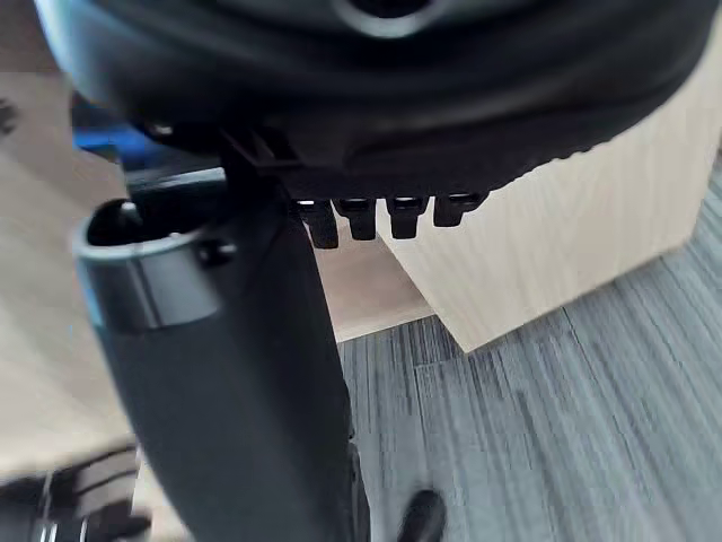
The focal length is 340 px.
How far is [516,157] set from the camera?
0.201 ft

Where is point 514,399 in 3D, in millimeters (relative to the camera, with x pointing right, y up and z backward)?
(259, -219, -607)

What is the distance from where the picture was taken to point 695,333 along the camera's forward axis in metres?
0.54

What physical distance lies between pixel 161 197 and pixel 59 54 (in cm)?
2.2

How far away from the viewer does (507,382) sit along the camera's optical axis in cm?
62.7

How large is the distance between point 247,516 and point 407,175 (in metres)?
0.07

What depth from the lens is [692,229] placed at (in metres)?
0.61

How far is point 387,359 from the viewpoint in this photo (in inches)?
30.01

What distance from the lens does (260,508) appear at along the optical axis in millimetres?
60

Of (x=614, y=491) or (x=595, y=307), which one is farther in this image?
(x=595, y=307)

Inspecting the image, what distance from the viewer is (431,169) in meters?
0.07

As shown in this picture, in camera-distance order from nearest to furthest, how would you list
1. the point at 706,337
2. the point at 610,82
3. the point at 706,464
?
the point at 610,82 → the point at 706,464 → the point at 706,337

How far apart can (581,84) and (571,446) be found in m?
0.64

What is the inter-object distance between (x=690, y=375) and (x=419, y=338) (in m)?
0.45

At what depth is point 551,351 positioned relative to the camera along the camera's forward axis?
0.62 metres

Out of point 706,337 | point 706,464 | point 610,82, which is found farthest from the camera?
point 706,337

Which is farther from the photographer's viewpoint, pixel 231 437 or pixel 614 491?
pixel 614 491

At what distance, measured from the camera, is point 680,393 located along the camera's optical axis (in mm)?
508

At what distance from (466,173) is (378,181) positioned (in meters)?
0.02

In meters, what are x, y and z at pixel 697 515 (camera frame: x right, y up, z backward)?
(0.432, -0.315, -0.432)

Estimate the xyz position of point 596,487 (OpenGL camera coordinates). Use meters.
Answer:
(0.333, -0.310, -0.498)

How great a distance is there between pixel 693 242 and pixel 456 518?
2.084 ft

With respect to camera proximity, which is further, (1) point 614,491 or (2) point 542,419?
(2) point 542,419
